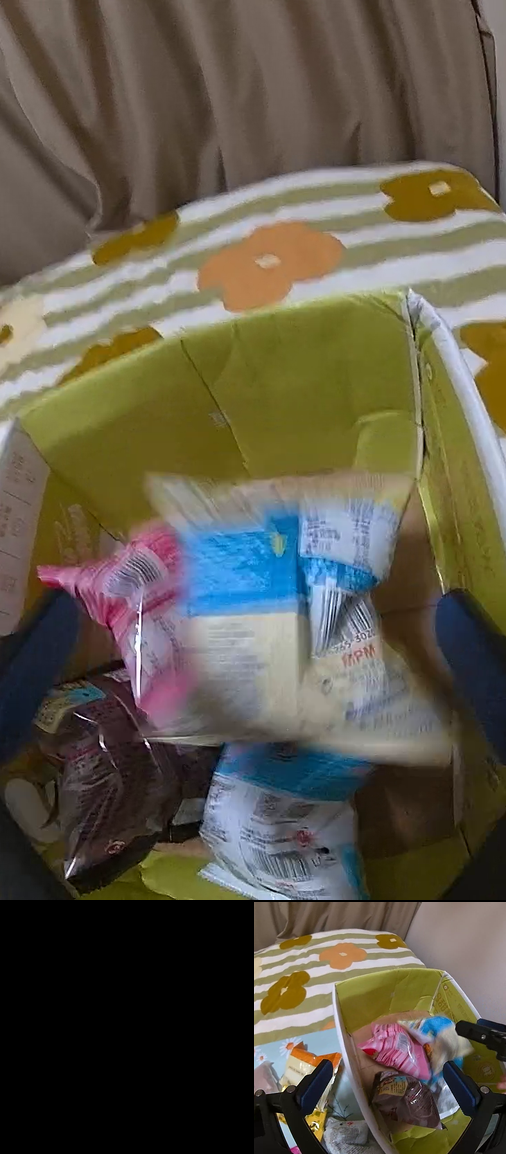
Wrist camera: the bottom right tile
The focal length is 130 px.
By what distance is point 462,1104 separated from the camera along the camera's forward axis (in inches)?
2.61

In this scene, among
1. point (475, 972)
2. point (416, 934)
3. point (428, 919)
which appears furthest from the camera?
point (416, 934)

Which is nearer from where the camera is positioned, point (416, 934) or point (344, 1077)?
point (344, 1077)

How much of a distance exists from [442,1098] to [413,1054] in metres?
0.094

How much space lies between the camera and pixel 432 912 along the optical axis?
685mm

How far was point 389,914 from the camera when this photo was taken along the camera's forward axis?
905 millimetres

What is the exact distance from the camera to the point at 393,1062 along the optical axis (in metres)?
0.199

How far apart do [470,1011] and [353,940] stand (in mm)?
884

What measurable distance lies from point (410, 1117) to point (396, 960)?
0.807 metres

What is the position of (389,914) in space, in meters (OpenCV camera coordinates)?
(0.062, -1.046, 0.908)

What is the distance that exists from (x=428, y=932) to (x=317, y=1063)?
1.140 metres

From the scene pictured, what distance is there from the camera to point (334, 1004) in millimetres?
174

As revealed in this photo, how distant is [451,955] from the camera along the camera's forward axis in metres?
0.712

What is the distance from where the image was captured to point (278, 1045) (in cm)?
25.2

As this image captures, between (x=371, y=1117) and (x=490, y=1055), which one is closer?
(x=371, y=1117)

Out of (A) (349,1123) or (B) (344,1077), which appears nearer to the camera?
(A) (349,1123)

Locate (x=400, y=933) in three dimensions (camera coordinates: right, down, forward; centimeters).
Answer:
(18.6, -91.9, 105.4)

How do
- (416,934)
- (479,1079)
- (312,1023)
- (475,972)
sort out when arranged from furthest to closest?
(416,934) > (475,972) > (312,1023) > (479,1079)

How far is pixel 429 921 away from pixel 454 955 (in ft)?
1.283

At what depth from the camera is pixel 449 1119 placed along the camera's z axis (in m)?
0.198

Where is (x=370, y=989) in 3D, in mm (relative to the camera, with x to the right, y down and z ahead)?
(-17, -68, 235)

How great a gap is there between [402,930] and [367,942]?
0.502 meters

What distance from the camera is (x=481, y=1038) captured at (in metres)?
0.105
